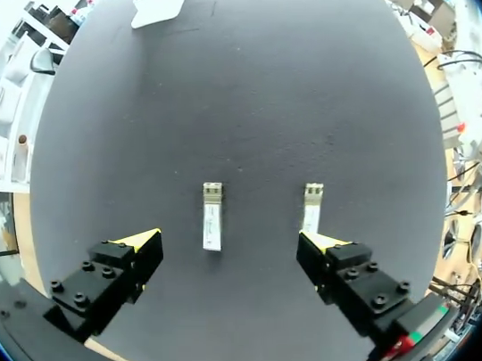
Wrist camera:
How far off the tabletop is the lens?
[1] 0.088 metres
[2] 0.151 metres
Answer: [2]
